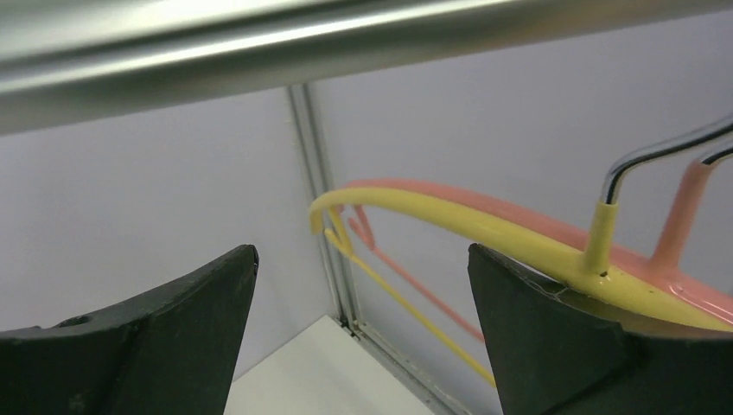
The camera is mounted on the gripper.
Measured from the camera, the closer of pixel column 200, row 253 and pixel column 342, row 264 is pixel column 200, row 253.
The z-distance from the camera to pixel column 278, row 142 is 0.515 meters.
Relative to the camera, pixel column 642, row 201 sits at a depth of 0.255 meters.
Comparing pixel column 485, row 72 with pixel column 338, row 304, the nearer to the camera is pixel column 485, row 72.
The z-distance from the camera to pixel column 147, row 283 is 0.469 meters.
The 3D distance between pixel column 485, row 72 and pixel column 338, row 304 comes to 0.525 meters.
